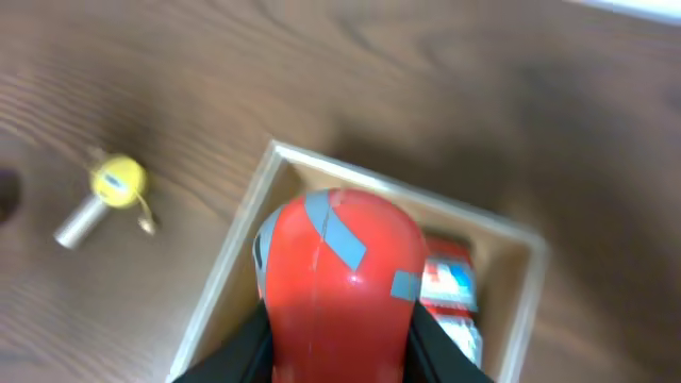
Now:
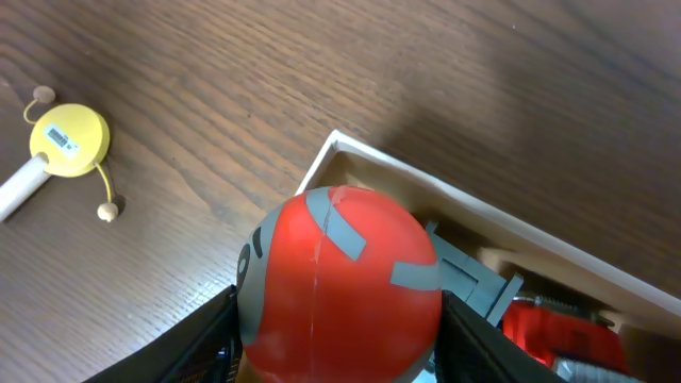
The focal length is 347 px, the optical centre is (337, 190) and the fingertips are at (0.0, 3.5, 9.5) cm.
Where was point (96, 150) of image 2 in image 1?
[136, 185]
